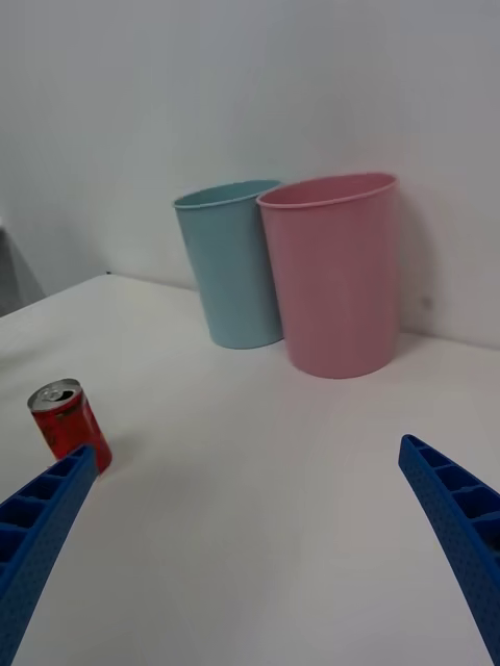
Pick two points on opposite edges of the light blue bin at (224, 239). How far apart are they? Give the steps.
Physical size ≈ 26.3 cm
Edges: (226, 184), (229, 346)
Size in pixels = √((229 - 226)² + (346 - 184)²) = 162 px
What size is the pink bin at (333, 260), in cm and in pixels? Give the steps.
Physical size ≈ 26.3 cm
Edges: (325, 178), (364, 374)
Size in pixels = √((364 - 325)² + (374 - 178)²) = 200 px
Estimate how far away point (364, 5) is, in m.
0.445
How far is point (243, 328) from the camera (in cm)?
61.1
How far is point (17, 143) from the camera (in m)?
1.182
